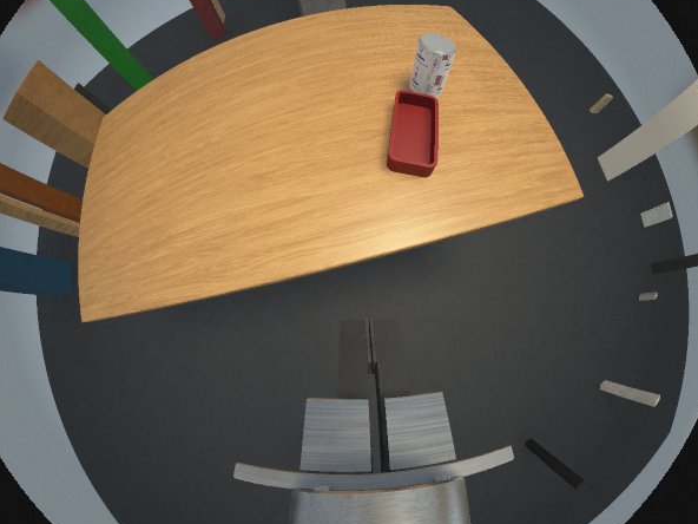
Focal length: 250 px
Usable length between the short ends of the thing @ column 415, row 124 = 5.6 inches
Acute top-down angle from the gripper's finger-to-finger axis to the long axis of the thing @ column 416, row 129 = 78°
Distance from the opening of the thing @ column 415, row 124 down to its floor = 1.2 inches
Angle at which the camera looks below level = 83°
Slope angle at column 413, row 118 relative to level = 0°
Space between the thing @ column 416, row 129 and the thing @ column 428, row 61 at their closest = 0.8 inches
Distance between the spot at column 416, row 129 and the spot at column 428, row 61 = 4.9 inches
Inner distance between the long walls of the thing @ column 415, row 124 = 2.5 inches
